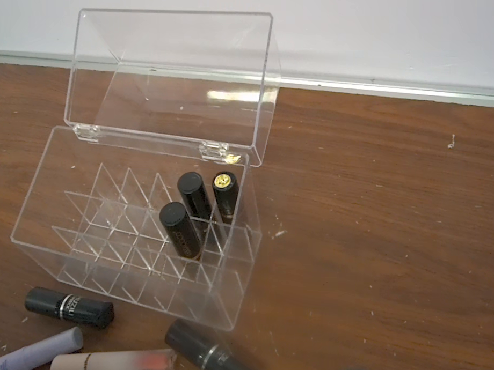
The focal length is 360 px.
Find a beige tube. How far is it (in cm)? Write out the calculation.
Pixel: (86, 367)
Edges: (50, 369), (174, 363)
Apparent size = √((174 − 50)² + (369 − 363)²) = 124 px
Physical size ≈ 9.7 cm
Depth = focal length × physical size ÷ apparent size = 360 × 9.7 ÷ 124 = 28.2 cm
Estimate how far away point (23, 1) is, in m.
0.54
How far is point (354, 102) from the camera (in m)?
0.44
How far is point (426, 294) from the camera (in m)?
0.29
